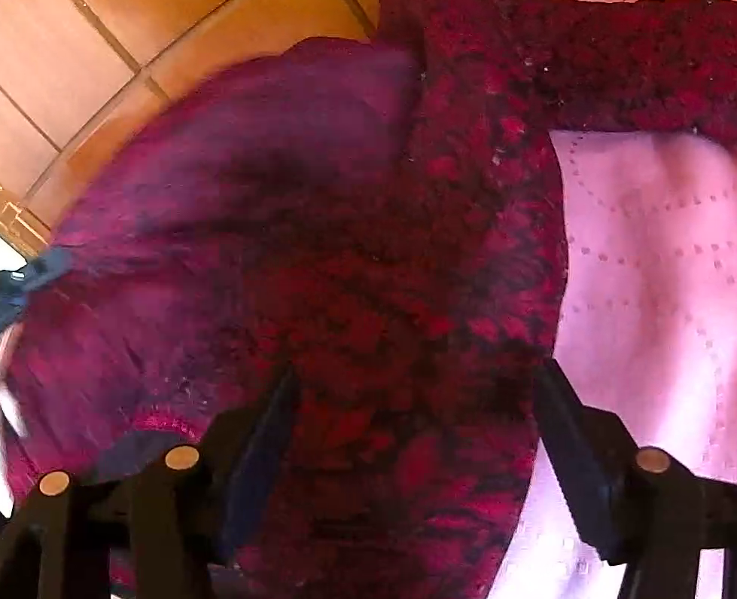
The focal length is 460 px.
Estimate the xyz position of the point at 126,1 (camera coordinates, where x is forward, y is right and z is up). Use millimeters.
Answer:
(481, -346, 394)

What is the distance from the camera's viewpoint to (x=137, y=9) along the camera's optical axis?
19.39 inches

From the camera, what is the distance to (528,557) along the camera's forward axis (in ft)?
0.419

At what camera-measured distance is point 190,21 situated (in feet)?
1.667

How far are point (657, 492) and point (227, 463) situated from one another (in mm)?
79

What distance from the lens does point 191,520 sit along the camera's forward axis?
0.071m

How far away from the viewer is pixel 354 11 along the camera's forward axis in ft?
1.591

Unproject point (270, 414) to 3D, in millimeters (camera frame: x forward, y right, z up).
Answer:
(102, -22, -26)

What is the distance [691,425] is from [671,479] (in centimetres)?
7.8

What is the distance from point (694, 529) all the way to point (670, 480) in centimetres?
1.4

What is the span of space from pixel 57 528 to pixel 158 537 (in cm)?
2.1

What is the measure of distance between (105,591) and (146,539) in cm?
2.1

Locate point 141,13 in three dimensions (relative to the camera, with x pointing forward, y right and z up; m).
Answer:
(0.499, -0.324, 0.379)

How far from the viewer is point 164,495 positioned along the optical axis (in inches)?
2.87

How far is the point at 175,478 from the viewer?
77mm

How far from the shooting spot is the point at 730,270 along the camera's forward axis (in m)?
0.140

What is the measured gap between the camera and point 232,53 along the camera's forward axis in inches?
21.67
